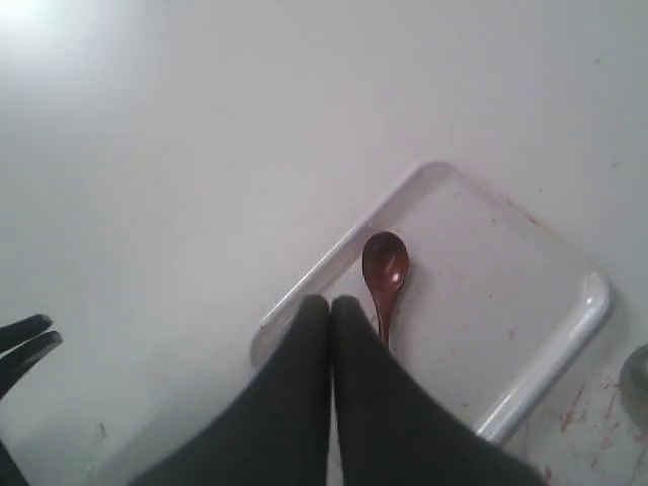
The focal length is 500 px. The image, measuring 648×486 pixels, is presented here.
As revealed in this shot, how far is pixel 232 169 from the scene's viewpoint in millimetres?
503

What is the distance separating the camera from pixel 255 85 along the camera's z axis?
1.771ft

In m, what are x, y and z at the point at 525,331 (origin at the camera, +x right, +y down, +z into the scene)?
(0.165, 0.090, 0.409)

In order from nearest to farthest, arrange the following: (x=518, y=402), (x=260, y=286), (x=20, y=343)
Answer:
(x=20, y=343), (x=518, y=402), (x=260, y=286)

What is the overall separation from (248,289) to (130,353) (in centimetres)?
11.7

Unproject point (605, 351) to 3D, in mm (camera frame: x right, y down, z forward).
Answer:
(223, 103, 397)

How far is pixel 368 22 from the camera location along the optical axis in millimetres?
554

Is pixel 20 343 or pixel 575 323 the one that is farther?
pixel 575 323

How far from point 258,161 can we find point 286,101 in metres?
0.07

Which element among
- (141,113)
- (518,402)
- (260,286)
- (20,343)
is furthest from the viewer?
(141,113)

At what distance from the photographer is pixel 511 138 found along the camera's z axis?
0.48 meters

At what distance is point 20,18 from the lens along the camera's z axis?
62.3cm

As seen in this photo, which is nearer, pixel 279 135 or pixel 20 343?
pixel 20 343

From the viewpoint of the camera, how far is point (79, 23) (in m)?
0.61

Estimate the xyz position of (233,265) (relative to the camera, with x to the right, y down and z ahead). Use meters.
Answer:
(-0.083, 0.041, 0.463)

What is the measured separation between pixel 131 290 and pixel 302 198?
181 millimetres

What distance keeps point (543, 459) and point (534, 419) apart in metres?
0.03

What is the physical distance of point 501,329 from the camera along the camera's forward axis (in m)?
0.41

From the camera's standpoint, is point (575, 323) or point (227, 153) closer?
point (575, 323)

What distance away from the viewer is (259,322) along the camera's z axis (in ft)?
1.44

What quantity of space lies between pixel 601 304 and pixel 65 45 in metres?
0.63

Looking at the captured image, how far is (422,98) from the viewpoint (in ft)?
1.67

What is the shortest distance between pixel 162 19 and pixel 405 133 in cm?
32.5
